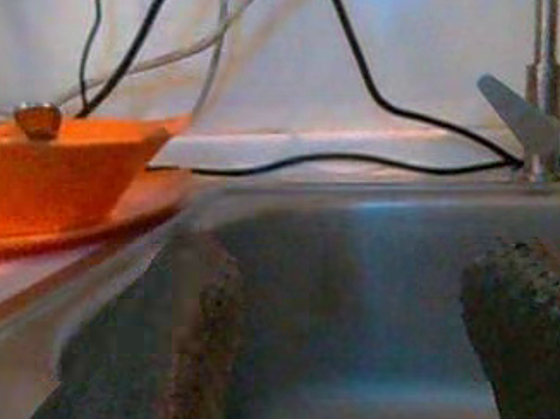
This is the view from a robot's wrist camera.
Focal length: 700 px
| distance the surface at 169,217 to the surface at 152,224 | 1.9 centimeters |
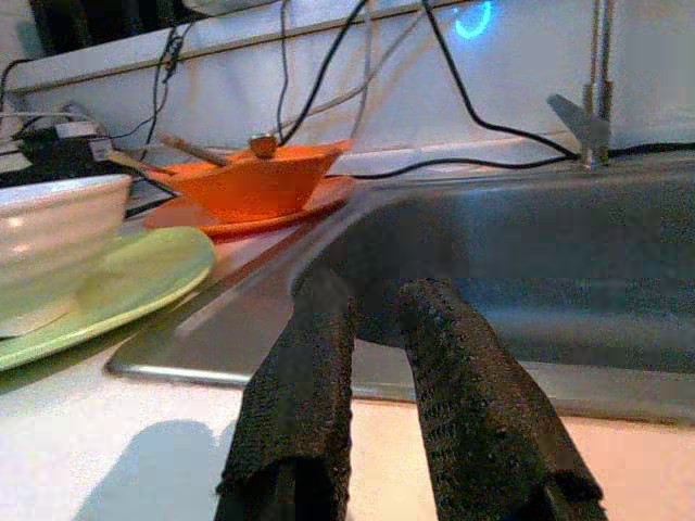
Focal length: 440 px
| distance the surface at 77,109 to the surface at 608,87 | 77.4 centimeters |
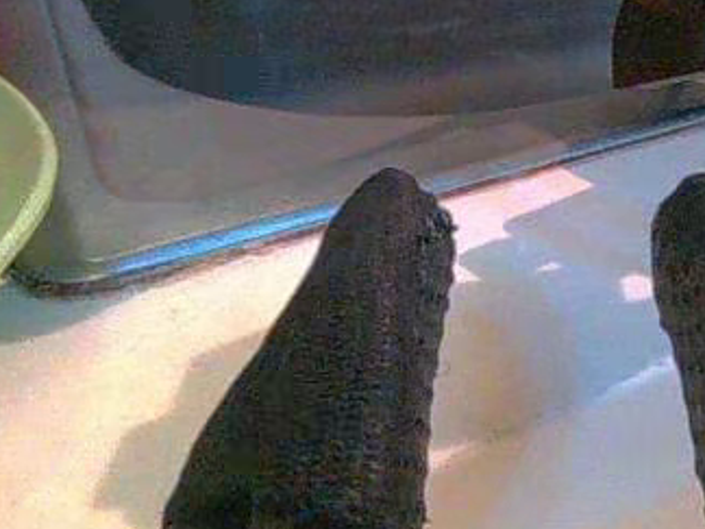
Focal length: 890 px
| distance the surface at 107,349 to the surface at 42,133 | 5.9 centimeters |
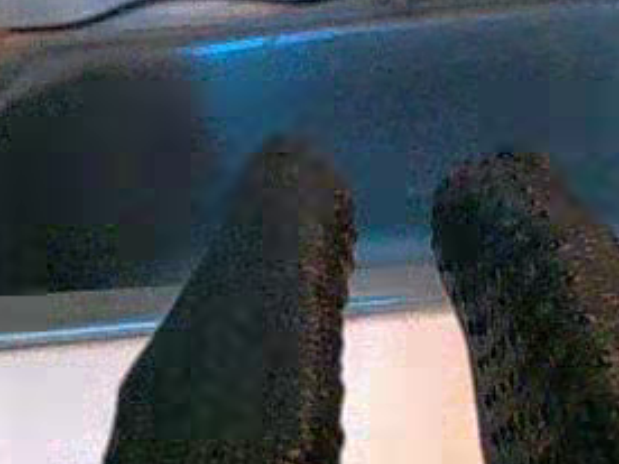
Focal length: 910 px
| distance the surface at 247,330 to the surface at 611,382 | 2.7 centimeters |
